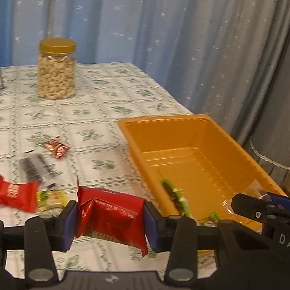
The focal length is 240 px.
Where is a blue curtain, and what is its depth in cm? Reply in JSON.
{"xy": [133, 4], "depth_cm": 75.3}
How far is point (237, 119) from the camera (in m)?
1.32
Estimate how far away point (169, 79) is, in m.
1.09
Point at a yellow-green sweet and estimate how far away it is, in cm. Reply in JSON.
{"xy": [51, 199], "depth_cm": 32.3}
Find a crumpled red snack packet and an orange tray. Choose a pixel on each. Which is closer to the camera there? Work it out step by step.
Crumpled red snack packet: at (112, 218), depth: about 13.8 cm
Orange tray: at (184, 151), depth: about 47.8 cm
Depths: 13.8 < 47.8
Answer: crumpled red snack packet
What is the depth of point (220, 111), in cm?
132.6
